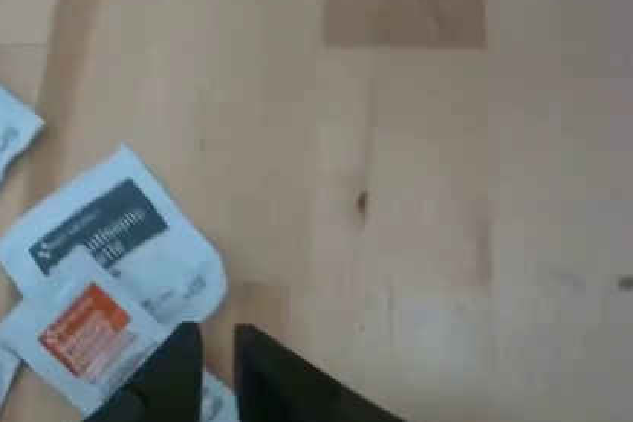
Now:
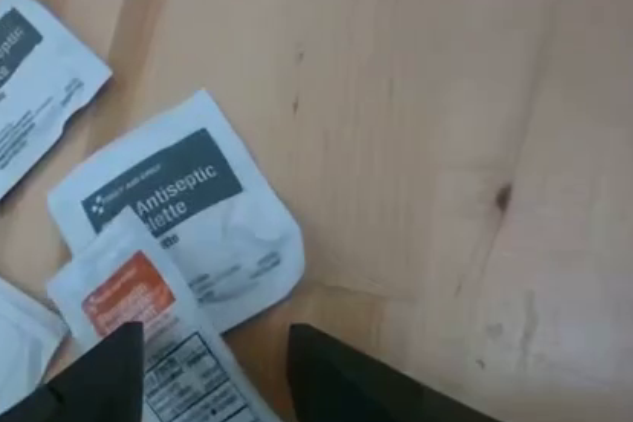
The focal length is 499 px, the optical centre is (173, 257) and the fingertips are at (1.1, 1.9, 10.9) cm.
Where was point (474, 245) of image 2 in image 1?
[347, 241]
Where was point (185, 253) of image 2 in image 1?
[129, 283]
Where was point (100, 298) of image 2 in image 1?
[59, 329]
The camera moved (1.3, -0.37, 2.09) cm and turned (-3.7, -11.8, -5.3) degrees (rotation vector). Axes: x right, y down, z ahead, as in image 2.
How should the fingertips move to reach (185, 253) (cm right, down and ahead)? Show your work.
In image 1: (129, 283)
Lens distortion: small
Corrected for the turn = (129, 283) rotated by (3.7, 11.8, 5.3) degrees = (231, 251)
Disparity in x = 231 − 185 = 46 px
Pixels from centre = 231 − 173 = 58 px
Depth = (focal length × move right − pixels from centre × move ahead) / disparity = (499 × 1.3 − 58 × 2.09) / 46 = (648.7 − 121.22) / 46 = 527.48 / 46 = 11.5 cm
Right of the camera = (x − centre x) × depth / focal length = (185 − 173) × 11.5 / 499 = 0.3 cm
Down from the camera = (y − centre y) × depth / focal length = (253 − 257) × 11.5 / 499 = -0.1 cm
Offset = (right, down, depth) − fingertips = (0.3, -0.1, 11.5) − (1.1, 1.9, 10.9) = (-0.8, -2.0, 0.6) cm
Would the fingertips close on that exact spot? maybe
